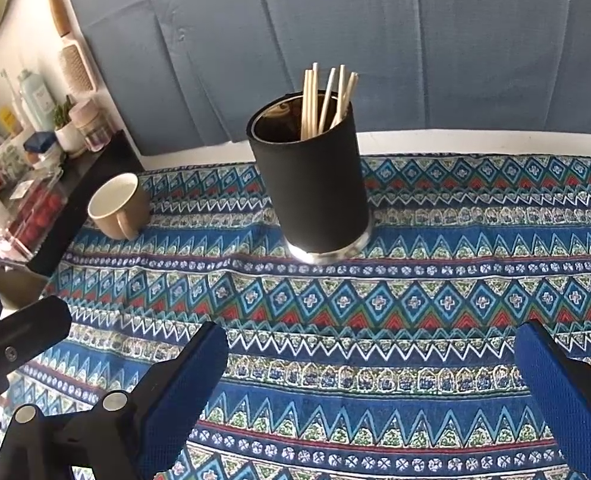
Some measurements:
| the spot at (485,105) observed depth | 46 centimetres |
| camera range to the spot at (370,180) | 49 centimetres |
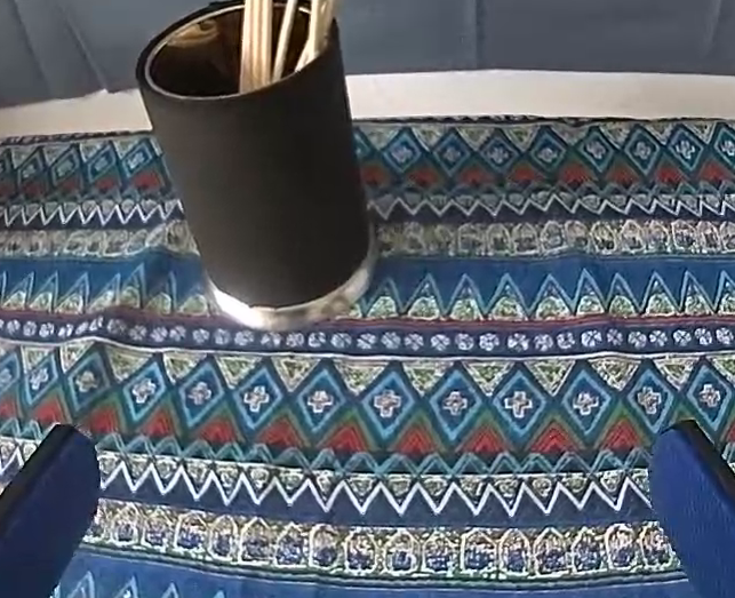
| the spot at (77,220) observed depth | 50 centimetres |
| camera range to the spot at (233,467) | 36 centimetres |
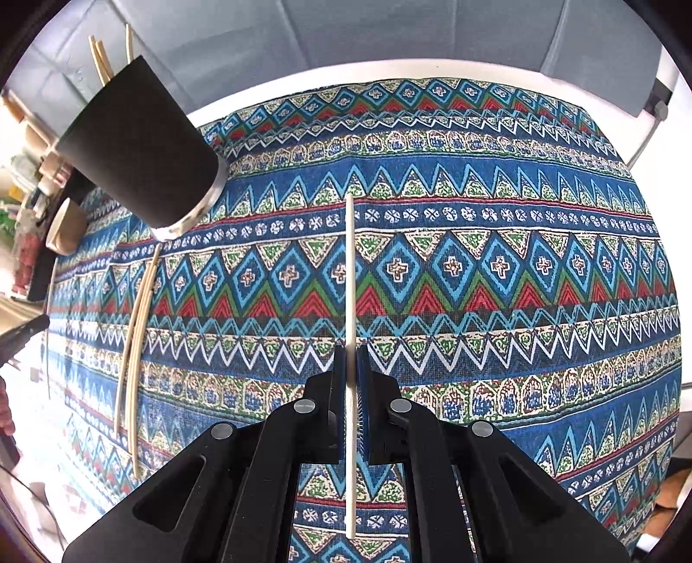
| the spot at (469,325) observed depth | 15 centimetres |
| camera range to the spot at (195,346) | 18 centimetres |
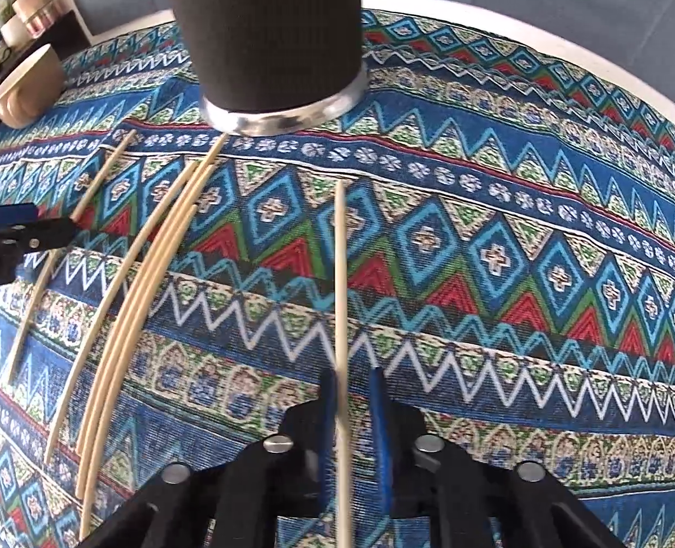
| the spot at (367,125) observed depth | 18 centimetres |
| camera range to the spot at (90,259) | 15 centimetres |
